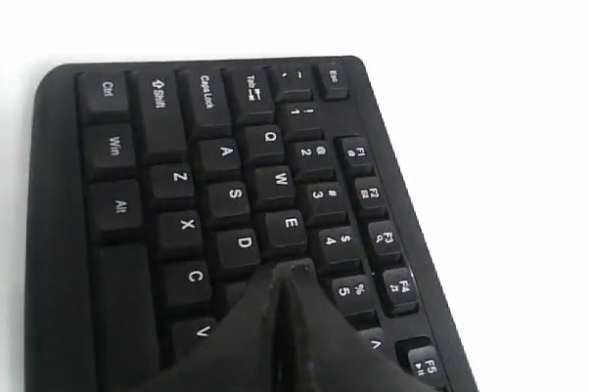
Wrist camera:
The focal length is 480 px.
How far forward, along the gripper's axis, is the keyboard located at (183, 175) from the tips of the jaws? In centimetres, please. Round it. 7 centimetres.
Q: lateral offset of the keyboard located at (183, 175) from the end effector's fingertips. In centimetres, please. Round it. 3 centimetres left.
